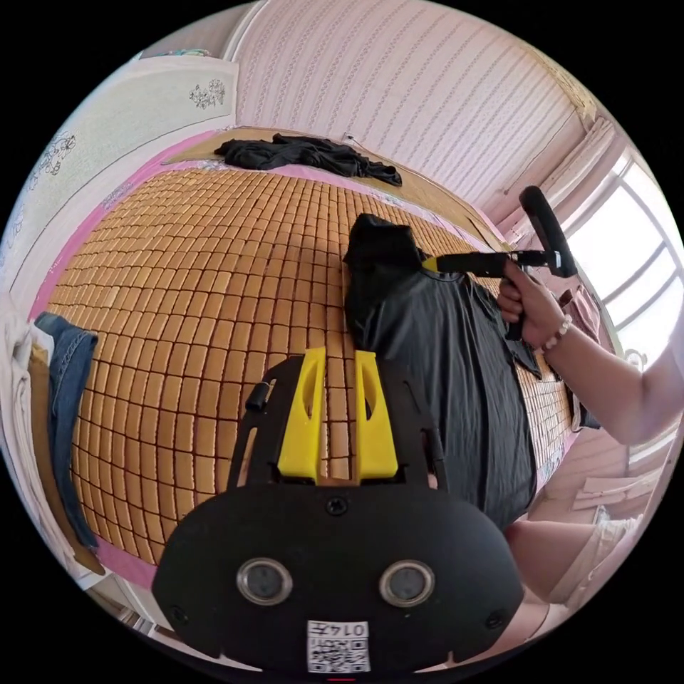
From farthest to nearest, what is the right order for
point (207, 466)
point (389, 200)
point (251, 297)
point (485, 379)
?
point (389, 200) → point (485, 379) → point (251, 297) → point (207, 466)

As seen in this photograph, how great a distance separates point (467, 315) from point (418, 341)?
24.6cm

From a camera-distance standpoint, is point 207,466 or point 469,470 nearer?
point 207,466

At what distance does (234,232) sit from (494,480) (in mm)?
785

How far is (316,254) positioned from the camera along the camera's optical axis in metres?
0.395

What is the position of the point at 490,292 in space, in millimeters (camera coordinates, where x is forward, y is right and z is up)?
(630, 557, 216)

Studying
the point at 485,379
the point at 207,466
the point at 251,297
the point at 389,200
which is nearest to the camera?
the point at 207,466

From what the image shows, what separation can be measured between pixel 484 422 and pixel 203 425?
0.515 metres

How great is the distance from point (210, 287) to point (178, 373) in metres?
0.151

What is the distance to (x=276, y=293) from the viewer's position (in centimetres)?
32.0

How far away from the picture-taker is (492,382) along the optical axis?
1.416ft

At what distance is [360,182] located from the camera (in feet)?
2.637

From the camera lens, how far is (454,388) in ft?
1.200

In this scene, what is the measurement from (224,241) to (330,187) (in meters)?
0.489

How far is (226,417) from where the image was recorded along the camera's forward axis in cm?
21.8

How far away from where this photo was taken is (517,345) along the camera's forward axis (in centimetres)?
58.0

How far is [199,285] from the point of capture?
274mm

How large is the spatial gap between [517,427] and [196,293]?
81.2 cm

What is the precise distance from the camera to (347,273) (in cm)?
39.8

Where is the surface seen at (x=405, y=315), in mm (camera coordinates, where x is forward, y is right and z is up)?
(398, 123, 69)

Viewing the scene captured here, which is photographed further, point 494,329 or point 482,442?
point 494,329

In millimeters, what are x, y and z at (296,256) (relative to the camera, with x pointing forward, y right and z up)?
(373, -100, 187)
